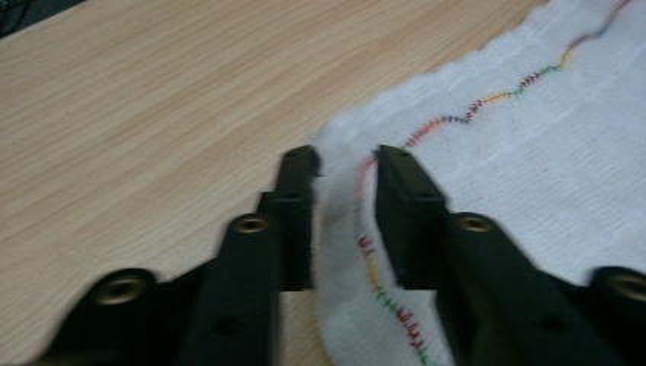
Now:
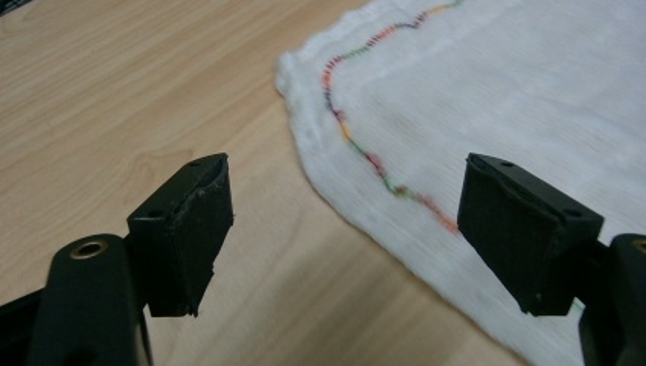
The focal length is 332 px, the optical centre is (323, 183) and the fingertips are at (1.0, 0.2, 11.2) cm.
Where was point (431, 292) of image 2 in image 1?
out of view
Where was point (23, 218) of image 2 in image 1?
out of view
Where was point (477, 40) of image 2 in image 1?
[547, 146]
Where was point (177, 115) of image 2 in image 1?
[160, 216]
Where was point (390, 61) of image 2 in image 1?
[434, 170]
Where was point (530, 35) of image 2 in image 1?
[615, 149]
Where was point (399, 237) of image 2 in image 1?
out of view
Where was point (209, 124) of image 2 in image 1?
[198, 235]
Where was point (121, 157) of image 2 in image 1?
[82, 274]
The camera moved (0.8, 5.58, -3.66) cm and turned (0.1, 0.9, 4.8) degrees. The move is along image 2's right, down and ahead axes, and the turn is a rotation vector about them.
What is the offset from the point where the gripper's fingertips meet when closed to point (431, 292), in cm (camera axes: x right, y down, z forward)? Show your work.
Match in image 1: out of view, so can't triangulate
Estimated depth ≈ 12.5 cm
Right of the camera = (x − centre x) × depth / focal length = (431 − 323) × 12.5 / 332 = 4.1 cm
Down from the camera = (y − centre y) × depth / focal length = (292 − 183) × 12.5 / 332 = 4.1 cm
From the fingertips = (right, down, depth) − fingertips = (4.1, 4.1, 12.5) − (1.0, 0.2, 11.2) = (3.1, 3.9, 1.3) cm
Between the fingers? no
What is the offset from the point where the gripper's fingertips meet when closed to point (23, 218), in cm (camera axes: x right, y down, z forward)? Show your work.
Match in image 1: out of view, so can't triangulate
Estimated depth ≈ 15.1 cm
Right of the camera ≈ -13.8 cm
Down from the camera ≈ 1.6 cm
From the fingertips = (right, down, depth) − fingertips = (-13.8, 1.6, 15.1) − (1.0, 0.2, 11.2) = (-14.8, 1.4, 3.9) cm
Between the fingers? no
